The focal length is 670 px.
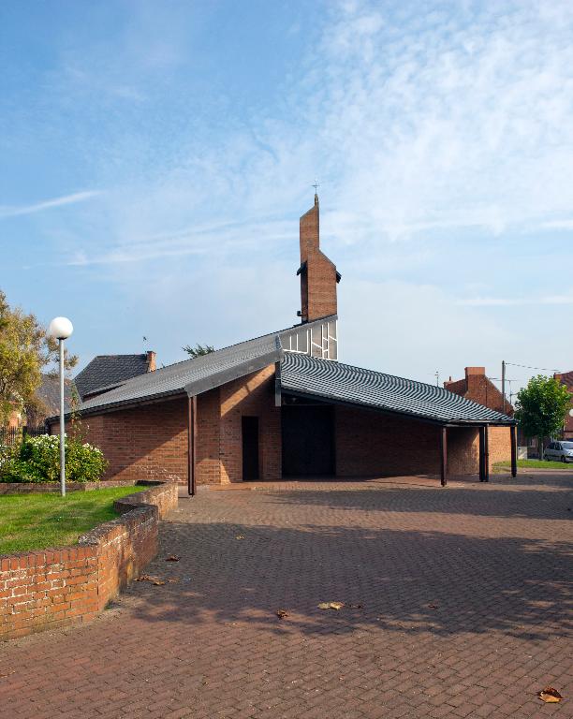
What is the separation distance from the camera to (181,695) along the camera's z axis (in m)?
4.70

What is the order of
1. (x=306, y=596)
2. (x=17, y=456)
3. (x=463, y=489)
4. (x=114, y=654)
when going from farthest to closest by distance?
1. (x=463, y=489)
2. (x=17, y=456)
3. (x=306, y=596)
4. (x=114, y=654)

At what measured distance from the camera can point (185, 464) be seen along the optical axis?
743 inches

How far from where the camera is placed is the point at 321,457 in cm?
2348

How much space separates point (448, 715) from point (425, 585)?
330 cm

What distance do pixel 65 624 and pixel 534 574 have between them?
541 cm

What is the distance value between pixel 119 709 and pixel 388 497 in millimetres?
12513

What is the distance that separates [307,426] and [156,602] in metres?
16.5

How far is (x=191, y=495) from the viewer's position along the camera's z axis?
16594 mm

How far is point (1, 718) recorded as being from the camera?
4.38 meters

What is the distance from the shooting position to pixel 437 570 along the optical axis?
27.3 ft

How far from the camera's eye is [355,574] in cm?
816

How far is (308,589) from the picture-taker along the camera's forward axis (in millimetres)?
7449

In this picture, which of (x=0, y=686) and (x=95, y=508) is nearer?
(x=0, y=686)

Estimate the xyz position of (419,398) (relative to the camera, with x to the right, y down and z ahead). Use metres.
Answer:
(4.61, 1.34, 23.30)

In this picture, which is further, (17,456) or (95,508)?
(17,456)

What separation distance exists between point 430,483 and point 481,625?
47.0 ft

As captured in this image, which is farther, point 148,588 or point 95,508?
point 95,508

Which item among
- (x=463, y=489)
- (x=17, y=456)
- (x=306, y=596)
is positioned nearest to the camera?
(x=306, y=596)

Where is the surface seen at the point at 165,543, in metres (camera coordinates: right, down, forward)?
(-1.82, 2.76, 10.09)

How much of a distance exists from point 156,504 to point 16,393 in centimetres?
702

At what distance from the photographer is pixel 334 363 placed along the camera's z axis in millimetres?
27875

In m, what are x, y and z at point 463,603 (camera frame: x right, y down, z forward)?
(1.81, 2.49, 6.87)
